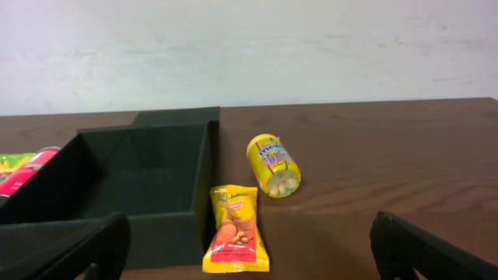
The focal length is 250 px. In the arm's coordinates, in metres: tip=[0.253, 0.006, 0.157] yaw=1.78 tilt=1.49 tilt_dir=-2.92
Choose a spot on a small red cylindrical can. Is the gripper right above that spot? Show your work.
Small red cylindrical can: at (23, 170)
Where the gripper would land: below the image
Error right in the image ≈ -0.296 m
Error up in the image ≈ 0.191 m
Image right, in the arm's axes = (cos(yaw), sin(yaw)) = (cos(1.78), sin(1.78)) = (-0.208, 0.978)
Image up, in the arm's axes = (-sin(yaw), cos(yaw)) = (-0.978, -0.208)
Move = error right × image right + error up × image up = -0.296 × (-0.208, 0.978) + 0.191 × (-0.978, -0.208) = (-0.125, -0.329) m
Goal = tip + move = (0.253, 0.006) + (-0.125, -0.329) = (0.128, -0.323) m
Length of the move = √((-0.125)² + (-0.329)²) = 0.352 m
Lined up (within 0.02 m)? 0.352 ≥ 0.02, so no
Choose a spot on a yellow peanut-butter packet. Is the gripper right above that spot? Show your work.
Yellow peanut-butter packet: at (236, 255)
Where the gripper would land: below the image
Error right in the image ≈ -0.024 m
Error up in the image ≈ 0.096 m
Image right, in the arm's axes = (cos(yaw), sin(yaw)) = (cos(1.78), sin(1.78)) = (-0.208, 0.978)
Image up, in the arm's axes = (-sin(yaw), cos(yaw)) = (-0.978, -0.208)
Move = error right × image right + error up × image up = -0.024 × (-0.208, 0.978) + 0.096 × (-0.978, -0.208) = (-0.089, -0.043) m
Goal = tip + move = (0.253, 0.006) + (-0.089, -0.043) = (0.164, -0.037) m
Length of the move = √((-0.089)² + (-0.043)²) = 0.099 m
Lined up (within 0.02 m)? 0.099 ≥ 0.02, so no
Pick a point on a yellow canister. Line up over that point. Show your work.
Yellow canister: at (275, 168)
Where the gripper would land: below the image
Error right in the image ≈ 0.025 m
Error up in the image ≈ 0.190 m
Image right, in the arm's axes = (cos(yaw), sin(yaw)) = (cos(1.78), sin(1.78)) = (-0.208, 0.978)
Image up, in the arm's axes = (-sin(yaw), cos(yaw)) = (-0.978, -0.208)
Move = error right × image right + error up × image up = 0.025 × (-0.208, 0.978) + 0.190 × (-0.978, -0.208) = (-0.191, -0.015) m
Goal = tip + move = (0.253, 0.006) + (-0.191, -0.015) = (0.062, -0.009) m
Length of the move = √((-0.191)² + (-0.015)²) = 0.192 m
Lined up before moving (within 0.02 m)? 0.192 ≥ 0.02, so no
